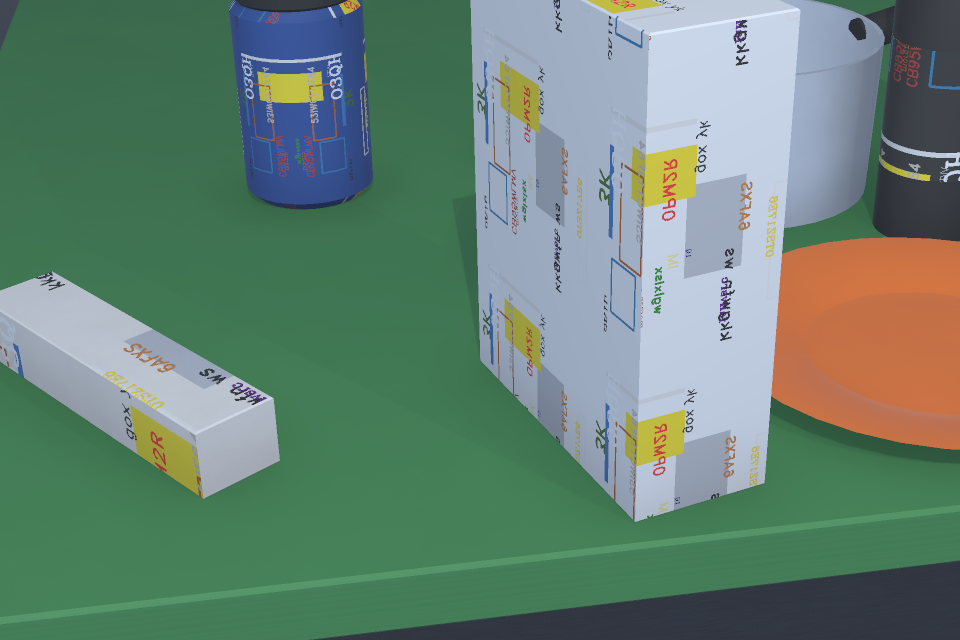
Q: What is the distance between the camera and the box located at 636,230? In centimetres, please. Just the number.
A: 58.1
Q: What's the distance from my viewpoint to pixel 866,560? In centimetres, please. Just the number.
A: 64.8
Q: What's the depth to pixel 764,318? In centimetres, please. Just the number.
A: 62.1
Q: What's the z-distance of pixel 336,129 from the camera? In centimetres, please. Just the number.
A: 91.6
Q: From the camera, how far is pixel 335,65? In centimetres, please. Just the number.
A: 89.9
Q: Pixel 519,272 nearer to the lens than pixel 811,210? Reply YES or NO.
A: YES
